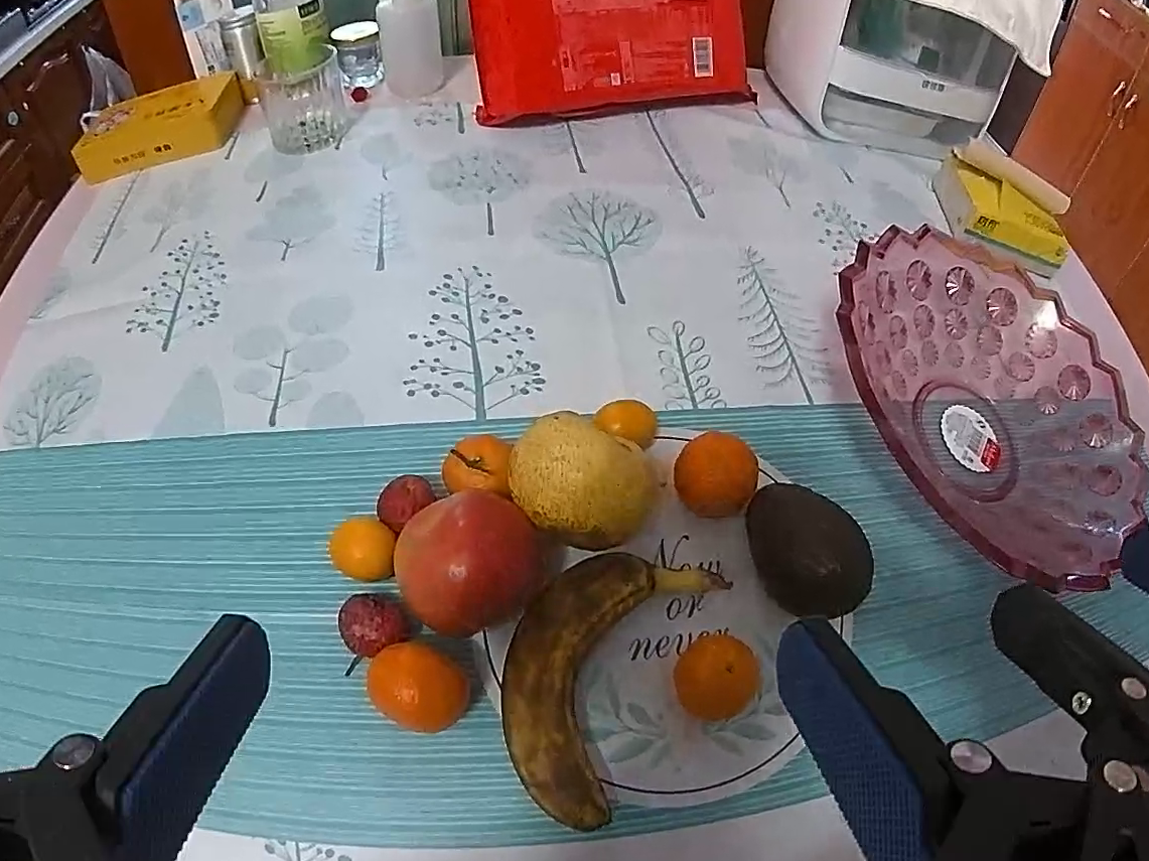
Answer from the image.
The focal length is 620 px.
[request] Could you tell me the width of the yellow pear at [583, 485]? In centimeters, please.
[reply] 6.7cm.
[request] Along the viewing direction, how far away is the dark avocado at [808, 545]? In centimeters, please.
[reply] 26.5cm.
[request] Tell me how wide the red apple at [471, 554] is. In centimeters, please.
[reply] 6.4cm.
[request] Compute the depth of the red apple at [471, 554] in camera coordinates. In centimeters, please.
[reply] 25.2cm.
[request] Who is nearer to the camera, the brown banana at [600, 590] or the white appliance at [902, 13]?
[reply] The brown banana.
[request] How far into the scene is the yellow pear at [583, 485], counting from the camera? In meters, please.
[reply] 0.264m.
